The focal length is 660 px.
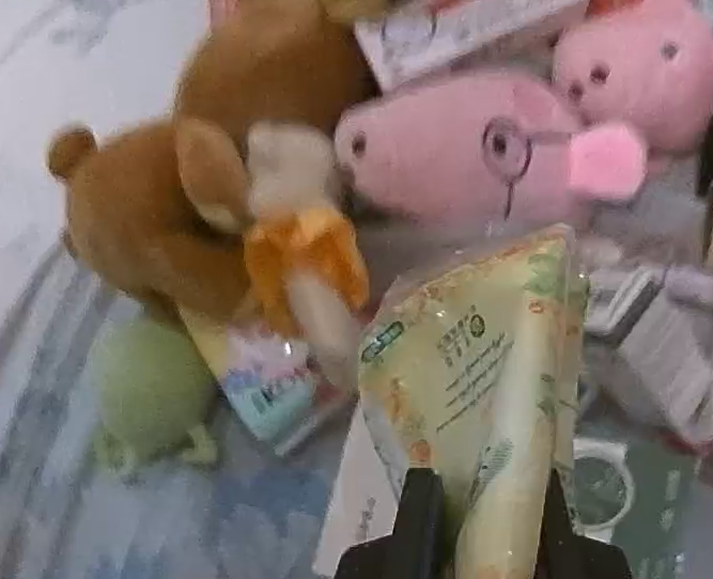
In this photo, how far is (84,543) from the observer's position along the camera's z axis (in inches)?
12.34

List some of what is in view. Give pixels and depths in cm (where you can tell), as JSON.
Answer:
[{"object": "green plush", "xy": [154, 379], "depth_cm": 29.7}, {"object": "pale yellow-green tube", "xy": [496, 401]}, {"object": "brown plush bear", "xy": [207, 198], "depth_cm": 25.9}]

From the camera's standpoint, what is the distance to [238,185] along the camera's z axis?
0.26 metres

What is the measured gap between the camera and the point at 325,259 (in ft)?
0.75

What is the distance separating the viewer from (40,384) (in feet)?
1.21

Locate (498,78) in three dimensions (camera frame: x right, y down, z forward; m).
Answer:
(0.060, -0.093, 0.275)

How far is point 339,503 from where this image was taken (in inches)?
9.95

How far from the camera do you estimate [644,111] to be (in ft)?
0.87

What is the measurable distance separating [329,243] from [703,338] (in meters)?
0.17

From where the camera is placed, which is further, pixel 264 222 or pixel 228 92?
pixel 228 92

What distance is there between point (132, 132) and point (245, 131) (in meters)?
0.05

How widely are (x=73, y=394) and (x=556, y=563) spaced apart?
33.6 cm

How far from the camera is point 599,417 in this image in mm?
258

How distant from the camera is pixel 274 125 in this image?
0.886 feet

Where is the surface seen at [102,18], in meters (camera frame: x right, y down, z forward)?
(-0.252, -0.254, 0.562)

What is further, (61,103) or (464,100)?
(61,103)

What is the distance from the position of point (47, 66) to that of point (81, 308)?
0.30 meters

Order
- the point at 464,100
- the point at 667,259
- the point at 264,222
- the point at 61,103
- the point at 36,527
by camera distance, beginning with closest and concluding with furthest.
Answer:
the point at 264,222 < the point at 464,100 < the point at 667,259 < the point at 36,527 < the point at 61,103
